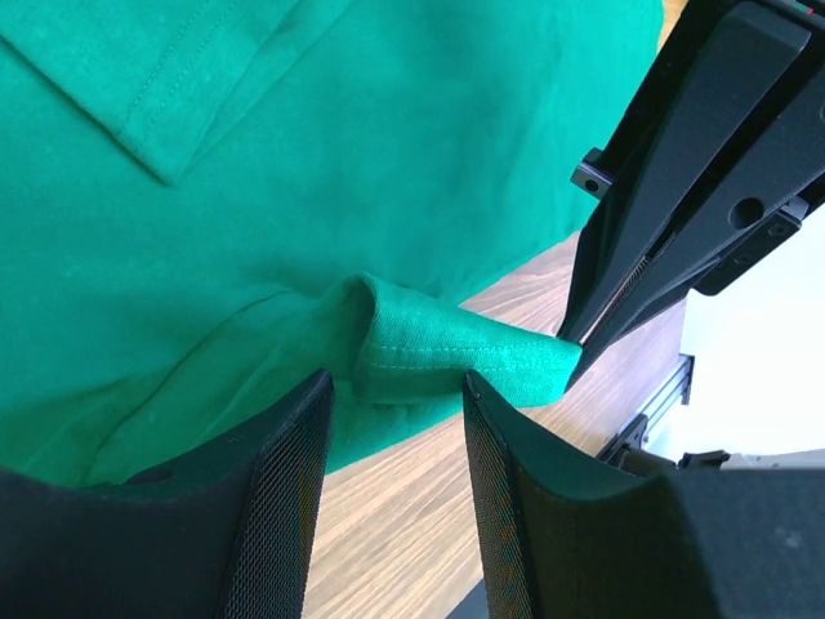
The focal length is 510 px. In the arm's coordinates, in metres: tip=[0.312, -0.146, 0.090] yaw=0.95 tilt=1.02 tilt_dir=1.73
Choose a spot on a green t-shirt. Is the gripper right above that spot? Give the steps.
Green t-shirt: pixel (255, 194)
Spot straight below the gripper: (396, 371)
Gap right in the picture ≈ 0.006 m (measured in the arm's xy plane; from this camera angle, the point appears left of the landing spot)
Gap up in the picture ≈ 0.051 m
Picture right, in the arm's axes = (cos(yaw), sin(yaw)) = (cos(0.95), sin(0.95)) = (0.582, 0.813)
Picture up, in the arm's axes = (-sin(yaw), cos(yaw)) = (-0.813, 0.582)
Move = gap right * picture right + gap up * picture up = 0.006 * (0.582, 0.813) + 0.051 * (-0.813, 0.582) = (-0.038, 0.035) m
Target = tip + move = (0.312, -0.146) + (-0.038, 0.035) = (0.274, -0.111) m
Length of the move = sqrt((-0.038)^2 + 0.035^2) = 0.052 m
Lined up (within 0.02 m)? 0.052 >= 0.02, so no
